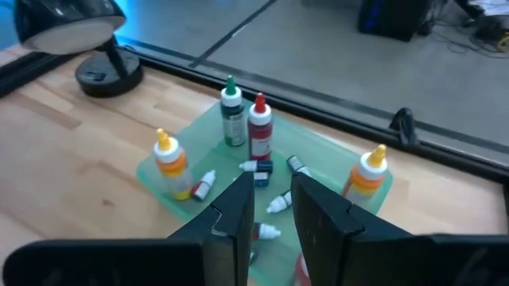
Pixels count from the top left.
To grasp the red bottle, the gripper must open about 0.03 m.
Taking depth into account, the teal tray near (329,160) and the red bottle near (260,112) are 0.15 m apart.
